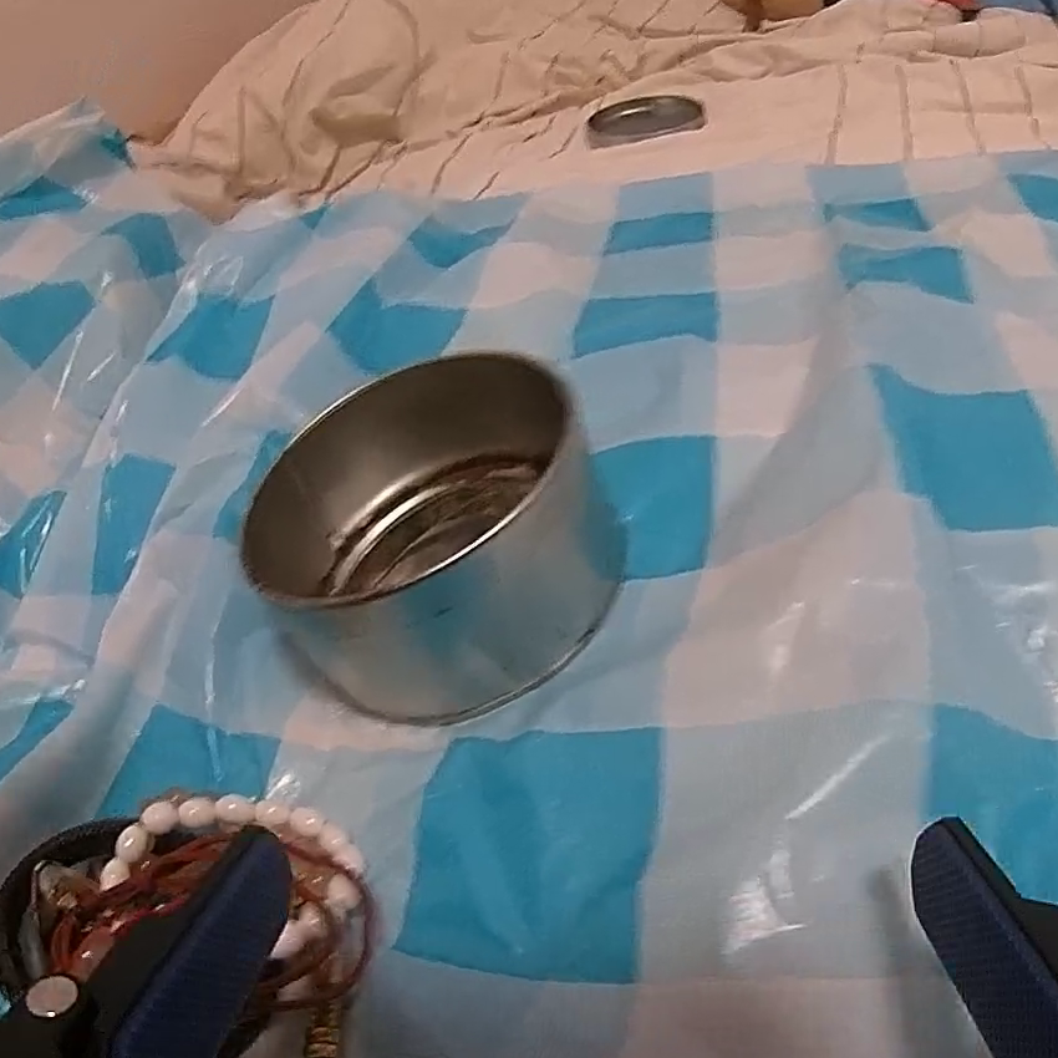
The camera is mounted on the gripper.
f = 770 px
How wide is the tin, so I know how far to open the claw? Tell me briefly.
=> It measures about 8.0 cm.
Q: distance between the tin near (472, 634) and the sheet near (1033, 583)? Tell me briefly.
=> Somewhere around 12.8 cm.
